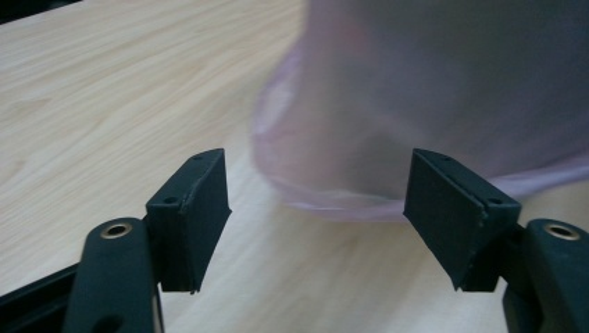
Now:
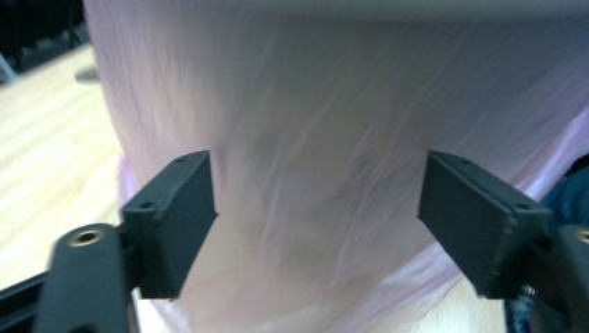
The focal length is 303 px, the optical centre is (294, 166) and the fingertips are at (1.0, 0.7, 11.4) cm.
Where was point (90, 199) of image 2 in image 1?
[207, 77]
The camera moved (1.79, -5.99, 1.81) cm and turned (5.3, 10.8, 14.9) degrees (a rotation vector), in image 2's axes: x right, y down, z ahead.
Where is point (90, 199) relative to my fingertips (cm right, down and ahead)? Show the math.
In image 1: (207, 77)
Lens distortion: small
Without the rotation = (207, 77) rotated by (-5.3, -10.8, -14.9) degrees = (126, 135)
Shift in y = 135 - 199 = -64 px
Pixels from centre = 135 - 166 = -31 px
Depth = (focal length * move down - pixels from centre * move ahead) / shift = (303 * (-5.99) - (-31) * 1.81) / (-64) = (-1814.97 - (-56.11)) / (-64) = -1758.86 / (-64) = 27.5 cm
Right of the camera ~ -18.7 cm
Down from the camera ~ 2.9 cm
From the fingertips = (right, down, depth) - fingertips = (-18.7, 2.9, 27.5) - (1.0, 0.7, 11.4) = (-19.7, 2.2, 16.1) cm
Between the fingers? no
